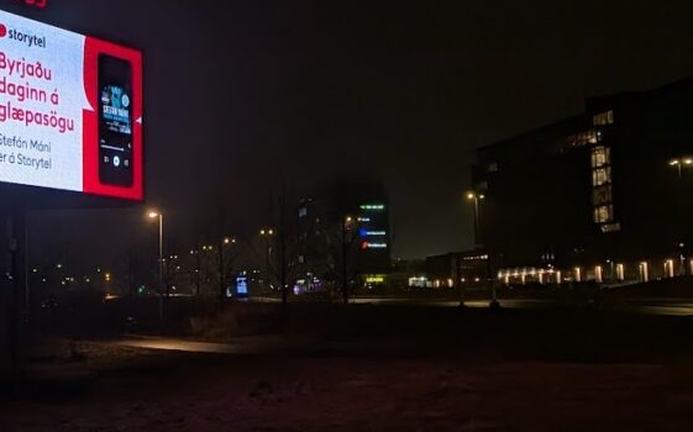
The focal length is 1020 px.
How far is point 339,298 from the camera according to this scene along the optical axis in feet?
243

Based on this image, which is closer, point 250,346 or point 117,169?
point 117,169

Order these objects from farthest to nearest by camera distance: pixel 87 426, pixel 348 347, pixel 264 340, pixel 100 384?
pixel 264 340
pixel 348 347
pixel 100 384
pixel 87 426

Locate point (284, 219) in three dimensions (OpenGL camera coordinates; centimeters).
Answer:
(-440, -22, -7241)

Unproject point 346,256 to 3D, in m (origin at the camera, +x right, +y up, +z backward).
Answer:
(-0.03, -2.62, -67.20)

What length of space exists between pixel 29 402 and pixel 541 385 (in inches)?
349

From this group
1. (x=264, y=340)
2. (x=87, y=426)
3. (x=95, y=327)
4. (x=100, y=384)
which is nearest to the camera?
(x=87, y=426)

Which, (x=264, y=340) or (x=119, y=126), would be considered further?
(x=264, y=340)

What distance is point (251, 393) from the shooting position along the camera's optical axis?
59.1 feet

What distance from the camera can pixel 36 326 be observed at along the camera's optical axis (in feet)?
155

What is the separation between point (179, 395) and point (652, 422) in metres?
8.76

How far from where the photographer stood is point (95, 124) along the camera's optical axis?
78.4ft

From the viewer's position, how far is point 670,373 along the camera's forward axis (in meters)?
17.6

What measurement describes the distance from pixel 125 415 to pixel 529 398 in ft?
20.4

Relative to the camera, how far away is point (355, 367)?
22.0 metres

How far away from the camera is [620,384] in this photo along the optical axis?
641 inches

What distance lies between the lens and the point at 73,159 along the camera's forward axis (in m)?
23.3

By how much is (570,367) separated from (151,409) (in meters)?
8.07

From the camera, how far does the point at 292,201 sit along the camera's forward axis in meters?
73.7

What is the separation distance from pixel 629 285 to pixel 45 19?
6086 centimetres

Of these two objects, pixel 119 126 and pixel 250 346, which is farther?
pixel 250 346

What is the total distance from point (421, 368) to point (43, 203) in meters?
10.3

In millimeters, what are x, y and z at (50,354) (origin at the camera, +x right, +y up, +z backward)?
(-8688, -4080, -29604)
